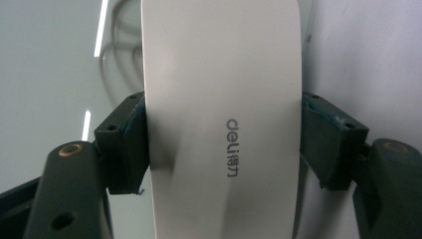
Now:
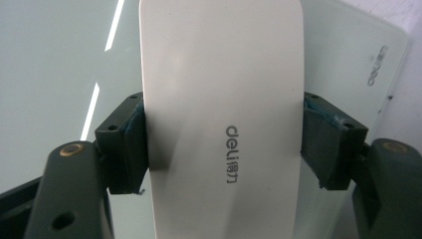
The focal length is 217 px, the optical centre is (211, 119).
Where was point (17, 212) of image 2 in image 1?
on the gripper
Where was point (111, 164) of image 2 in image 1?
on the gripper
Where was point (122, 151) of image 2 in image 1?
on the gripper
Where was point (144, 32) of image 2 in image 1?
moved
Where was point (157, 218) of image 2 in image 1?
moved
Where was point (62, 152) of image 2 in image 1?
on the gripper
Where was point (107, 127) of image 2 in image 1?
on the gripper
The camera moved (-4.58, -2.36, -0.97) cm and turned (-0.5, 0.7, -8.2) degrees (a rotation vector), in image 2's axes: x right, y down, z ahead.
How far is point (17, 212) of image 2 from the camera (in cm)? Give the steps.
In image 1: it moves with the camera, so can't triangulate
Depth ≈ 6.0 cm
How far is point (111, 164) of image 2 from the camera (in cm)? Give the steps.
In image 1: it moves with the camera, so can't triangulate
Depth ≈ 7.6 cm
